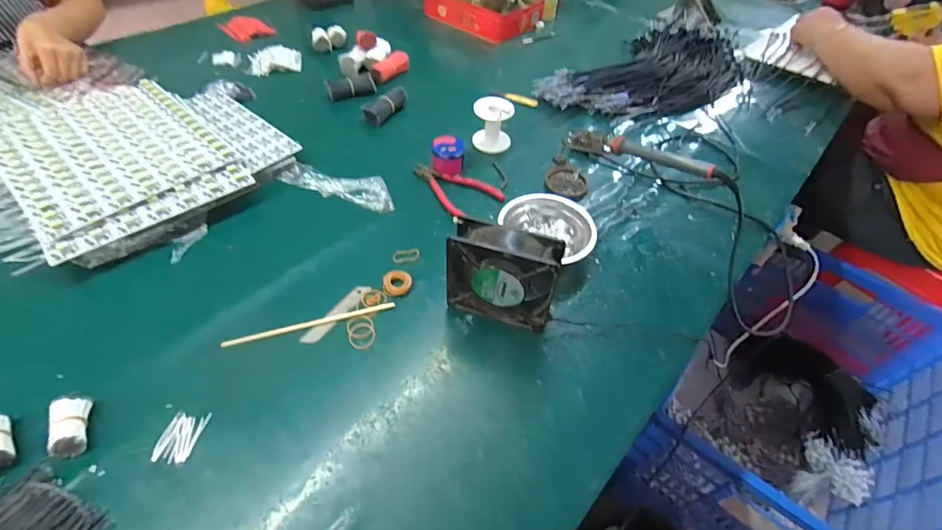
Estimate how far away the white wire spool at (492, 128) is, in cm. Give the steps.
Opposite edges: (492, 95), (492, 154)
Real span ≈ 10.0 cm
Span in pixels = 154 - 95 = 59 px
Focal length ≈ 440 px
Depth = focal length × real span / span in pixels = 440 × 10.0 / 59 = 74.6 cm
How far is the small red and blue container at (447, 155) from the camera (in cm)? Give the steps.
Opposite edges: (447, 135), (447, 174)
Real span ≈ 6.3 cm
Span in pixels = 174 - 135 = 39 px
Depth = focal length × real span / span in pixels = 440 × 6.3 / 39 = 71.1 cm
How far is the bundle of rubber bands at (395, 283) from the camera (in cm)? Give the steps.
Opposite edges: (382, 283), (412, 283)
Real span ≈ 3.9 cm
Span in pixels = 412 - 382 = 30 px
Depth = focal length × real span / span in pixels = 440 × 3.9 / 30 = 57.2 cm
